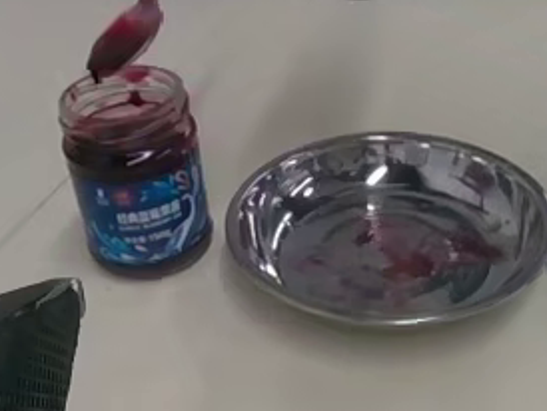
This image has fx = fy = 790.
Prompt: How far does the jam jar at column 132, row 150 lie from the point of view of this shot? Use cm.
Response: 30.8 cm.

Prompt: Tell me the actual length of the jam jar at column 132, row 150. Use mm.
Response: 86 mm.

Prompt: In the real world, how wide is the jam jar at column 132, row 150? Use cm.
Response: 5.2 cm.

